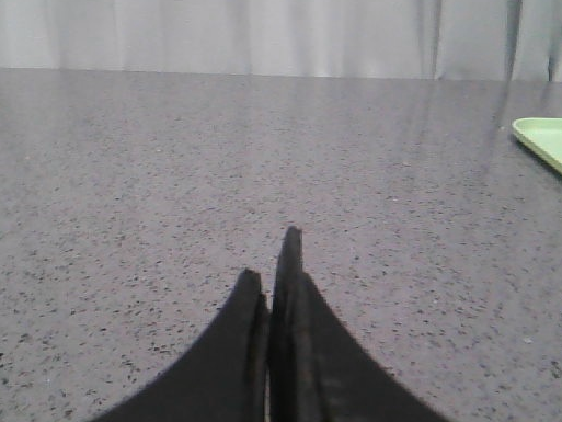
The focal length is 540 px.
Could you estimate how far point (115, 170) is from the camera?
42.4 cm

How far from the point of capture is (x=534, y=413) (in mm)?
215

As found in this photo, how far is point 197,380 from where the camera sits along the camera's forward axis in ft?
0.247

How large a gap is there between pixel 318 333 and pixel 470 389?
0.161m

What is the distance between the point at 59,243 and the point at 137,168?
0.403ft

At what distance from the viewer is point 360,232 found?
0.342m

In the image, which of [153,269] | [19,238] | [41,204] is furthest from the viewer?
[41,204]

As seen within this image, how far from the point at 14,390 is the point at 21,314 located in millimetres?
52

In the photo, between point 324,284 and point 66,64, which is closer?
point 324,284

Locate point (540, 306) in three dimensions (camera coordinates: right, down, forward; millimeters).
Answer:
(132, 48, 278)

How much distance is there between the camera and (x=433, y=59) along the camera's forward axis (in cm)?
74.4

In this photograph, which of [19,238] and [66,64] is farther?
[66,64]

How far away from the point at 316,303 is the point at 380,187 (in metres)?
0.310

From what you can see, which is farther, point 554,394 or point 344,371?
point 554,394

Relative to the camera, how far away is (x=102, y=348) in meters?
0.241

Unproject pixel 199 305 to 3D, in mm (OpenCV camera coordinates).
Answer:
(-40, 47, 271)

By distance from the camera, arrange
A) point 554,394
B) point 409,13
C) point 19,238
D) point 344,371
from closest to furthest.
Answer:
point 344,371, point 554,394, point 19,238, point 409,13

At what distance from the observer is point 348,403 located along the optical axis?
7.1cm

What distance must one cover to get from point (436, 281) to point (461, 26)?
537 millimetres

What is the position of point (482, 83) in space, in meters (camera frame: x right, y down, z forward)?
(0.275, -0.174, 0.731)

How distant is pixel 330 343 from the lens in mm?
89

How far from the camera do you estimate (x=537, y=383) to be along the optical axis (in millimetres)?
230

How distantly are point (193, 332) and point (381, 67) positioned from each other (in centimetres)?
58.9
